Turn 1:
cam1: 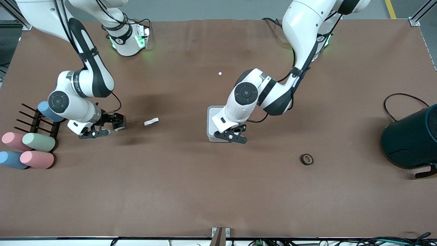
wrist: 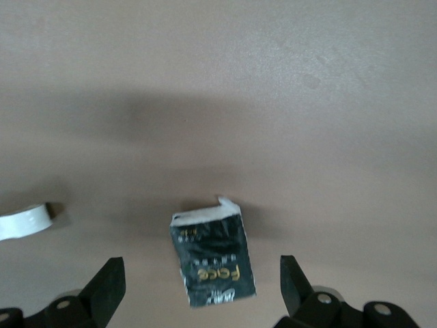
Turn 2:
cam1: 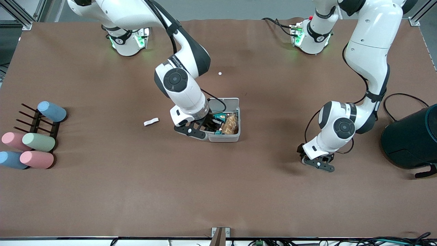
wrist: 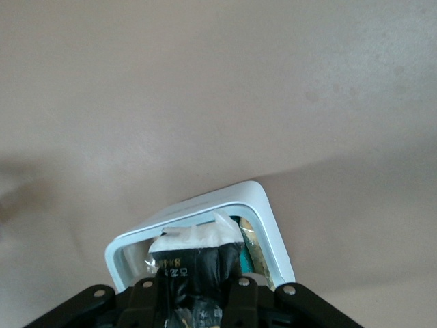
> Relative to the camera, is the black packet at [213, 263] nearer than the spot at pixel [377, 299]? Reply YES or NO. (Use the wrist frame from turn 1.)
YES
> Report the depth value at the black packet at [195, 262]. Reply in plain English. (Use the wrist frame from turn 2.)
From the lens, the black packet at [195, 262] is about 0.120 meters away.
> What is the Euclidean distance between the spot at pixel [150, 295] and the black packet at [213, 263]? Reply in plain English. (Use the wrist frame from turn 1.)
Measured in 3D, the distance from the spot at pixel [150, 295] to the black packet at [213, 263] is 0.088 meters.
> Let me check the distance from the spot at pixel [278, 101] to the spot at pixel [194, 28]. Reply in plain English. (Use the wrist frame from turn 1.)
The vector from the spot at pixel [278, 101] to the spot at pixel [194, 28] has a length of 0.074 meters.
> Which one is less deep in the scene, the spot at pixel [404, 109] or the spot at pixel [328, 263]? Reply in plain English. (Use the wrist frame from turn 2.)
Comparing how far the spot at pixel [404, 109] and the spot at pixel [328, 263] are from the camera, the nearer is the spot at pixel [404, 109].
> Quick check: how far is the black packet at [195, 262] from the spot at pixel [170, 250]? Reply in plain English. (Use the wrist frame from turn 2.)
The actual distance between the black packet at [195, 262] and the spot at pixel [170, 250] is close to 0.013 meters.
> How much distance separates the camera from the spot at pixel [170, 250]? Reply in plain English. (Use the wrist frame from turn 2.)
From where the picture was taken, the spot at pixel [170, 250] is about 0.123 meters away.
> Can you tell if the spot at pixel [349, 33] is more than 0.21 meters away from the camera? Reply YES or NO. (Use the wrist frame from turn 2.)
YES
